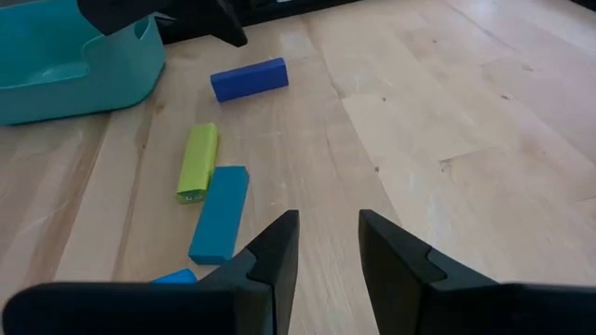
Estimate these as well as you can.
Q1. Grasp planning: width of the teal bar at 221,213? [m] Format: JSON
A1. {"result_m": 0.028}

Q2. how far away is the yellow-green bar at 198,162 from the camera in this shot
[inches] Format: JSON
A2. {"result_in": 9.4}

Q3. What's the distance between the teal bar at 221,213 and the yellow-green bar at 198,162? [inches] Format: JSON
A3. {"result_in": 2.2}

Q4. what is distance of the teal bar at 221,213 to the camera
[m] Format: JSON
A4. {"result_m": 0.204}

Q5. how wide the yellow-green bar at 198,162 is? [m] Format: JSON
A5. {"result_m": 0.026}

